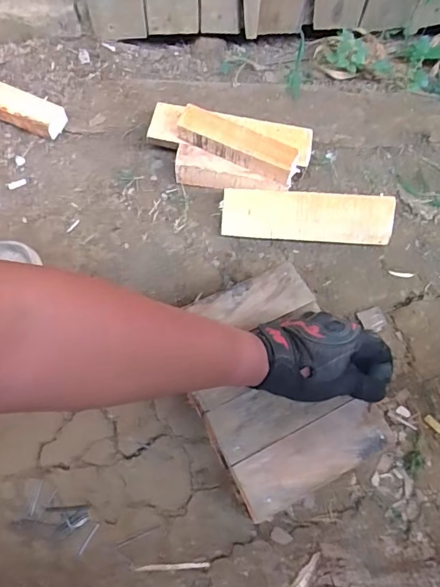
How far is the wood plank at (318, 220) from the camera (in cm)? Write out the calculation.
Edge pixels: (221, 212), (393, 221)
True size: about 24.3 cm
Apparent size = sqrt((393 - 221)^2 + (221 - 212)^2) = 172 px
Focal length: about 470 px
Depth = focal length * true size / apparent size = 470 * 24.3 / 172 = 66.4 cm
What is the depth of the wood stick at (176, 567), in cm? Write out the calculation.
Edge pixels: (133, 569), (210, 565)
True size: about 8.5 cm
Apparent size = sqrt((210 - 133)^2 + (569 - 565)^2) = 77 px
Depth = focal length * true size / apparent size = 470 * 8.5 / 77 = 51.9 cm
